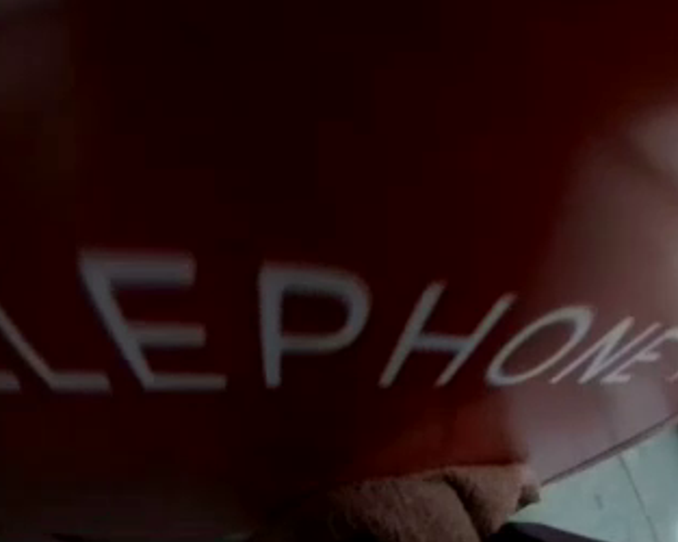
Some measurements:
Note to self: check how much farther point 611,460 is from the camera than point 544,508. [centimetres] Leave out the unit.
3.4
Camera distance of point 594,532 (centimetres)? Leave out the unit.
14.9
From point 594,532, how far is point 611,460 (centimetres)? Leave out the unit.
8.5
